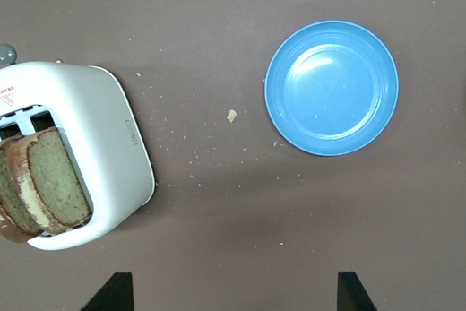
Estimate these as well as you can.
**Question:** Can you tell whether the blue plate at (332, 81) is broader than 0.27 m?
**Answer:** No.

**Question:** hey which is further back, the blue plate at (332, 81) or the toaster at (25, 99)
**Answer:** In this photo, of the blue plate at (332, 81) and the toaster at (25, 99), the more distant one is the blue plate.

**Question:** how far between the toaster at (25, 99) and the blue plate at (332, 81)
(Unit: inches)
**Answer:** The blue plate at (332, 81) lies at a distance from the toaster at (25, 99) of about 15.8 in.

